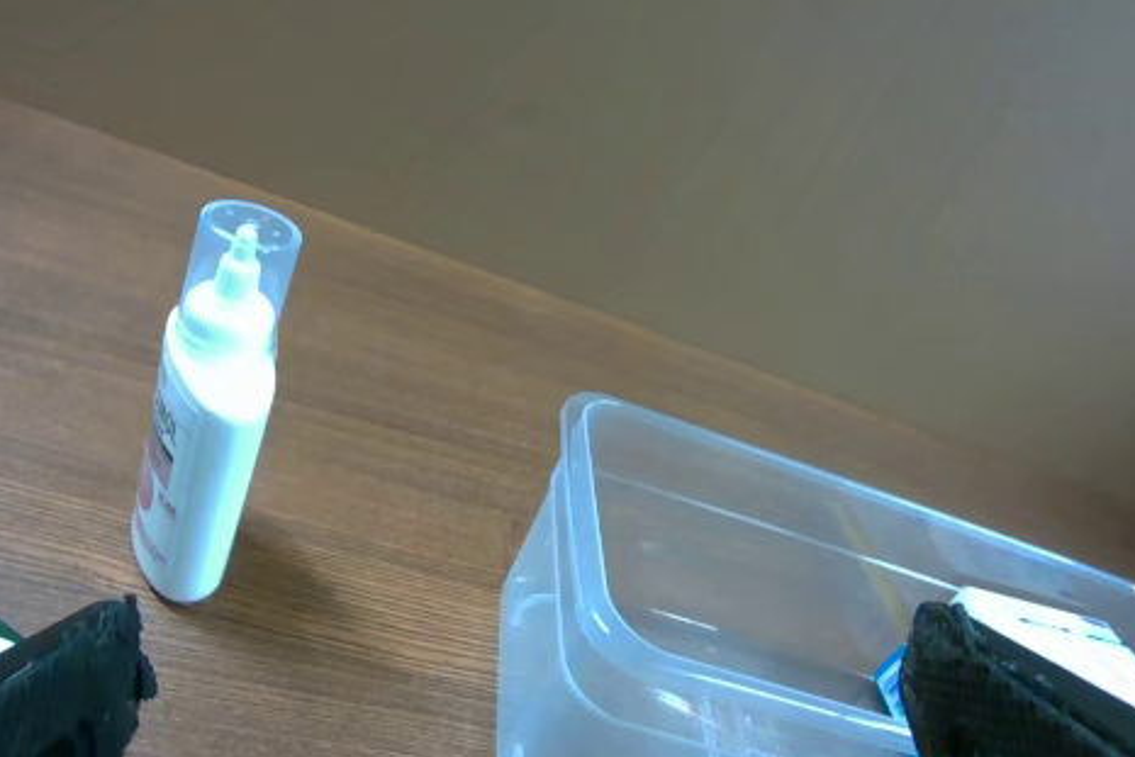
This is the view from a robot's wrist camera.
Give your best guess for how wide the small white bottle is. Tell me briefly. 3.4 cm or so.
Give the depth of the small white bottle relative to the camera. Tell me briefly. Maybe 23.5 cm.
